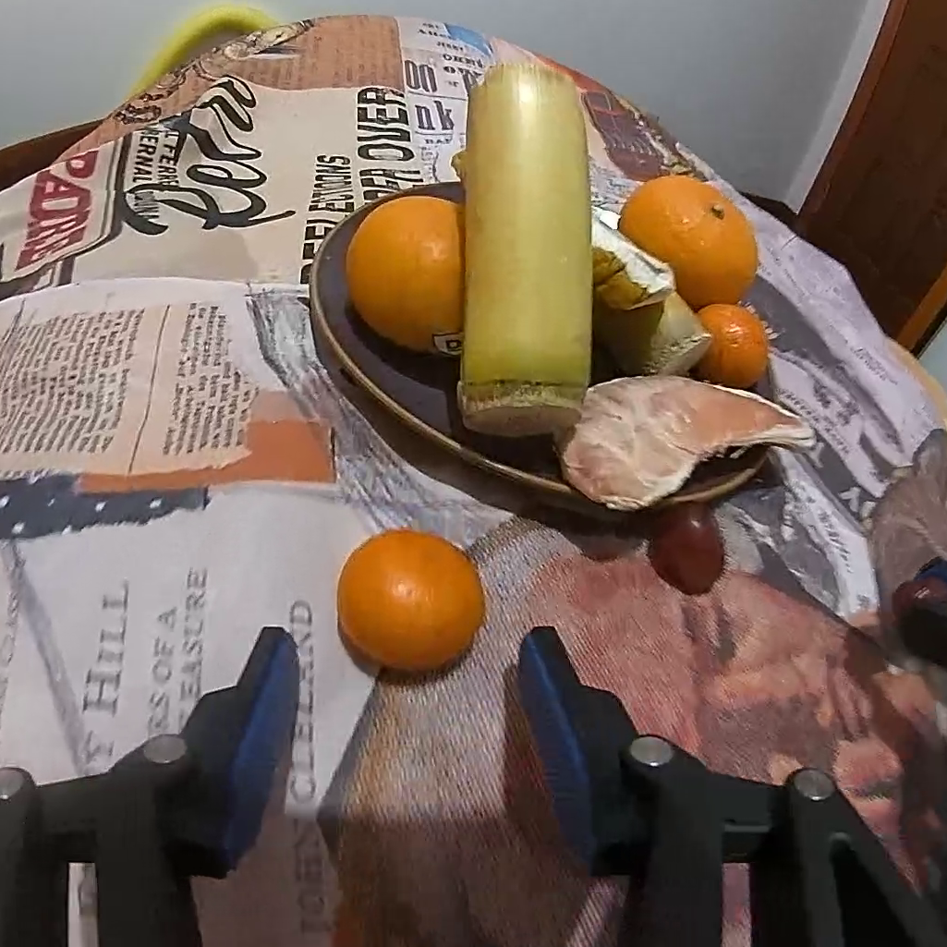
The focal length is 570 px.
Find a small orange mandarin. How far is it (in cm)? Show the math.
Position in the image: (411, 600)
Edges: (337, 585), (484, 621)
Span in pixels = √((484 − 337)² + (621 − 585)²) = 151 px
Physical span ≈ 3.4 cm
Depth = focal length × physical span ÷ span in pixels = 570 × 3.4 ÷ 151 = 12.8 cm
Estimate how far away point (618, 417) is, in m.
0.159
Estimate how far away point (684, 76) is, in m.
1.281
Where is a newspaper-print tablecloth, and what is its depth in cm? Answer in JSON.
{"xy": [42, 420], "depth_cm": 15.9}
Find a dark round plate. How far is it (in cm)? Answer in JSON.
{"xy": [374, 393], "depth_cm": 16.7}
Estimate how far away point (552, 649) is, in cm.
10.9
